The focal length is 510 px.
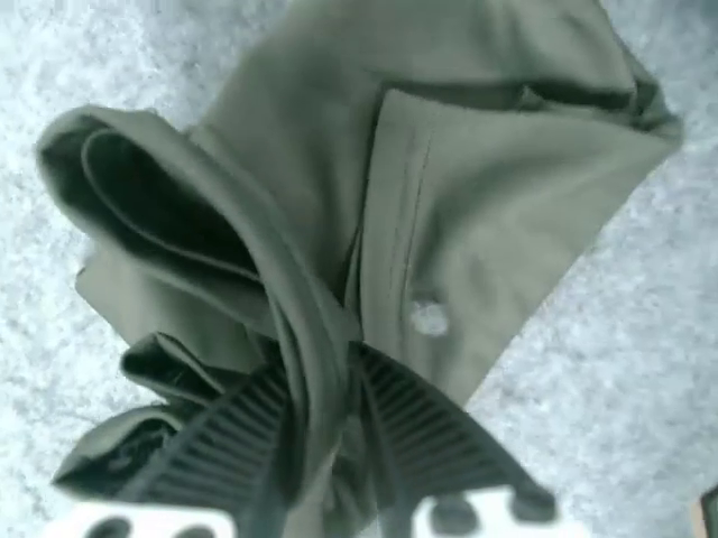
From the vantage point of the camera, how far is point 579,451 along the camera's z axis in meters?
0.208

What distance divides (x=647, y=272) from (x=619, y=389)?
49mm

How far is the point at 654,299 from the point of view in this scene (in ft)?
0.584

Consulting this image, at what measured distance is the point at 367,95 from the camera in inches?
5.43

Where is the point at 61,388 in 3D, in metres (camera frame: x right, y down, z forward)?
(-0.116, 0.050, 0.207)

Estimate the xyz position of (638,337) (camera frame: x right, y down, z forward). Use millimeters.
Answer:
(105, 26, 185)

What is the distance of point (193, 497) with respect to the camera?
0.081m

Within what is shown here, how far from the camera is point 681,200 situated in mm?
163

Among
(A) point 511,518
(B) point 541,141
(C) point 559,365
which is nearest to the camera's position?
(A) point 511,518

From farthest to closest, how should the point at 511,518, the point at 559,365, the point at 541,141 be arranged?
the point at 559,365 → the point at 541,141 → the point at 511,518

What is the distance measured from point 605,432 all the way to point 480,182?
127 mm

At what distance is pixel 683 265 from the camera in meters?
0.172

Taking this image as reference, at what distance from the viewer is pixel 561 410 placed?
19.9 centimetres

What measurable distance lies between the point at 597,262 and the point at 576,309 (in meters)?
0.019

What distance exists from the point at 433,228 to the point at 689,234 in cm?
9.0

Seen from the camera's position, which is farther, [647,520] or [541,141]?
[647,520]

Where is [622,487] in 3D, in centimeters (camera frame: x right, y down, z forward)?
(11.5, 9.3, 21.5)

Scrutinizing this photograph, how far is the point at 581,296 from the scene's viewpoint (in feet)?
0.584

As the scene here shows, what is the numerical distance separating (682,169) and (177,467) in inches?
6.43

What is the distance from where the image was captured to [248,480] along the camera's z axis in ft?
0.282

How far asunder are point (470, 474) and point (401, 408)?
1.9 centimetres

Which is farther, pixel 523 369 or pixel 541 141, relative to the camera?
pixel 523 369

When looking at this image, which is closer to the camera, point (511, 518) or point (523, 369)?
point (511, 518)
